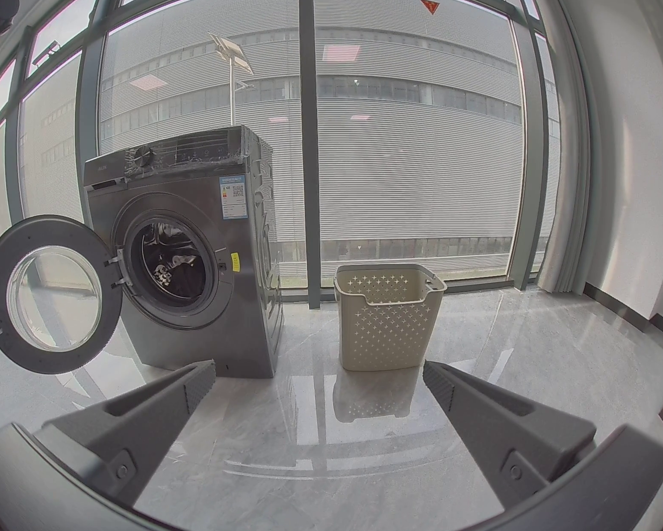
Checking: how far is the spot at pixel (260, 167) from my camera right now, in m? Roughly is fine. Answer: It's roughly 0.61 m from the lens.
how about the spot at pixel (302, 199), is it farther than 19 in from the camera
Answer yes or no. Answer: yes
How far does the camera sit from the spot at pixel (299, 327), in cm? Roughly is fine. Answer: Roughly 107 cm.
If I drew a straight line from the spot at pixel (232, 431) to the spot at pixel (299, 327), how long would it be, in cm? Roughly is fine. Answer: Just about 57 cm.
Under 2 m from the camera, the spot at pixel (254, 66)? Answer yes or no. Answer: yes
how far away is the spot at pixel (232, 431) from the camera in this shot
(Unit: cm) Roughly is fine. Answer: That's 55 cm.
